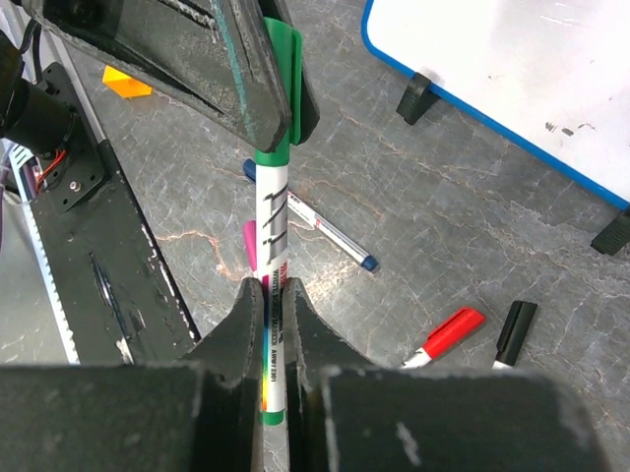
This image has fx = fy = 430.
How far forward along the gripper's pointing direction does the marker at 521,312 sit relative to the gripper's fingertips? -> The marker at 521,312: 4.5 cm.
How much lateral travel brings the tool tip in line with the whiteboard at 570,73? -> It's 16.2 cm to the right.
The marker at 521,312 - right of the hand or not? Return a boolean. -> True
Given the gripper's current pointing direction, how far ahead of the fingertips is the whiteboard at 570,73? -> About 13.7 cm.
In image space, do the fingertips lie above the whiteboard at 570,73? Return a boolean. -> False.
